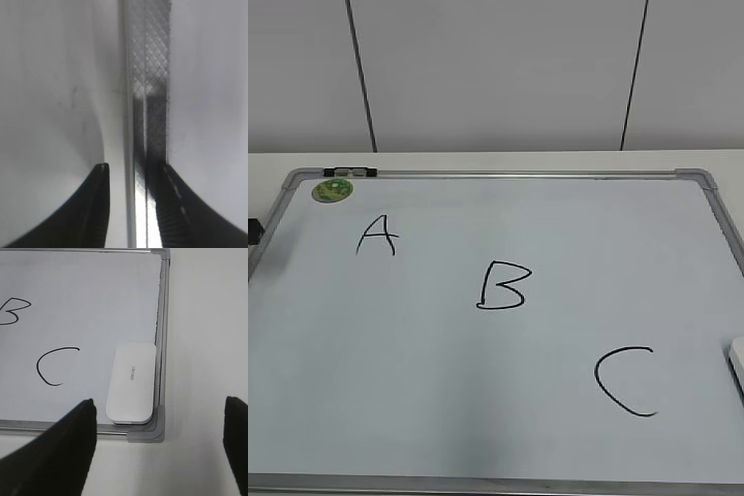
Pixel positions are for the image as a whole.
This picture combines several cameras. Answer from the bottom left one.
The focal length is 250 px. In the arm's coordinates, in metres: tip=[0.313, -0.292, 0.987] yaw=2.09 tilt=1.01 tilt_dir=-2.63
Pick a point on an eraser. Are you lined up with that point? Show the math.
Eraser: pixel (132, 382)
Where the gripper would land if lowered vertically: (153, 483)
Offset right in the picture ≈ -0.031 m
Offset up in the picture ≈ 0.133 m
Picture right, in the arm's axes = (cos(yaw), sin(yaw)) = (cos(2.09), sin(2.09)) = (-0.496, 0.868)
Picture up, in the arm's axes = (-sin(yaw), cos(yaw)) = (-0.868, -0.496)
Move = offset right · picture right + offset up · picture up = -0.031 · (-0.496, 0.868) + 0.133 · (-0.868, -0.496) = (-0.100, -0.093) m
New position = tip + move = (0.313, -0.292) + (-0.100, -0.093) = (0.213, -0.385) m
Distance to move = √((-0.100)² + (-0.093)²) = 0.137 m
Lined up (within 0.02 m)? 0.137 ≥ 0.02, so no
